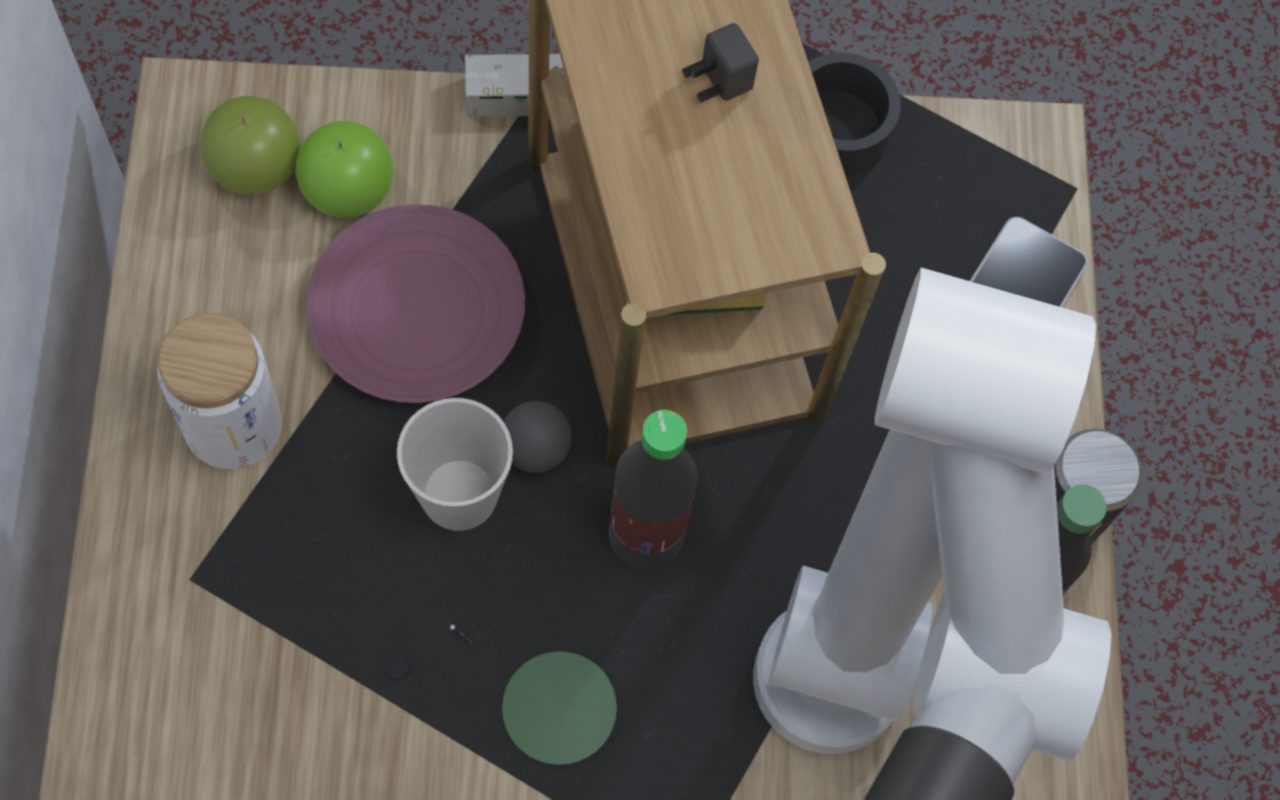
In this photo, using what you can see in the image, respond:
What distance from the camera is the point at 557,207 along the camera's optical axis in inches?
64.72

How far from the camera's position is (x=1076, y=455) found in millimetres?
1467

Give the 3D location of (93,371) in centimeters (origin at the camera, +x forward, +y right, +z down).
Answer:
(183.4, -51.3, -2.7)

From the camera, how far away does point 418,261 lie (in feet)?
5.339

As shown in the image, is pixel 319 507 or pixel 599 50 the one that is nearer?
pixel 599 50

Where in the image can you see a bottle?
(653, 494)

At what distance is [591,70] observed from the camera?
4.525 ft

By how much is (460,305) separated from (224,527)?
26.4 centimetres

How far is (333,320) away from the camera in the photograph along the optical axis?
159.4cm

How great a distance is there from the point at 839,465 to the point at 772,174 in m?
0.318

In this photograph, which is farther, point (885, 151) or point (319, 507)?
point (885, 151)

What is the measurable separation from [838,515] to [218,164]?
0.579m

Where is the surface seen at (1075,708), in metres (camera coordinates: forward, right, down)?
(1.151, 0.257, 0.182)

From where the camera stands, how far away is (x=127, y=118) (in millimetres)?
2450

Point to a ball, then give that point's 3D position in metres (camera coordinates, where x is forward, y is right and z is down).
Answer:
(538,436), at (1.521, -0.079, 0.028)

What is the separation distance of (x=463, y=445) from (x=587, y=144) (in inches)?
11.81

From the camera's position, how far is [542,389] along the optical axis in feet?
5.234

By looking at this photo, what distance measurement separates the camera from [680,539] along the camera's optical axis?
1.511 m

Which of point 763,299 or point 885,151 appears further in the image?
point 885,151
